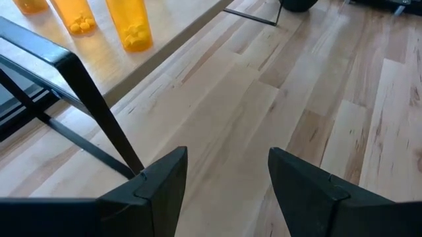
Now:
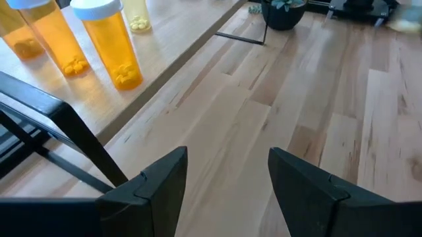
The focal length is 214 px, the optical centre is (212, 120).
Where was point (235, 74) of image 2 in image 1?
[245, 53]
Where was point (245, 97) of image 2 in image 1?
[254, 77]
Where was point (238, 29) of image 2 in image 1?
[250, 7]
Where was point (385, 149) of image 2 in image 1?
[393, 139]
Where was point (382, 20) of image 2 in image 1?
[402, 8]
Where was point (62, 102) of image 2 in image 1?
[70, 52]
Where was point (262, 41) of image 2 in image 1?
[275, 21]
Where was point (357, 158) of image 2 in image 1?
[364, 147]
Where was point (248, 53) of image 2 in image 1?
[260, 33]
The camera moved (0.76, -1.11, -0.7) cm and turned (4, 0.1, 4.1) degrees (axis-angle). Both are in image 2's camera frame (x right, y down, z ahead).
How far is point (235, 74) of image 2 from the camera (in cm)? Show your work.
Match in image 1: (245, 53)
Lens distortion: small
With the camera's turn undone = (245, 53) rotated by (-4, -0.1, -4.1) degrees = (240, 67)
Shift in y = 67 - 74 = -7 px, too small to triangulate
Estimated depth ~ 40.7 cm
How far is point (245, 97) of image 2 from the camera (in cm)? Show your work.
Match in image 1: (254, 77)
Lens distortion: small
With the camera's turn undone = (254, 77) rotated by (-4, -0.1, -4.1) degrees = (251, 90)
Shift in y = 90 - 97 = -7 px, too small to triangulate
Estimated depth ~ 36.5 cm
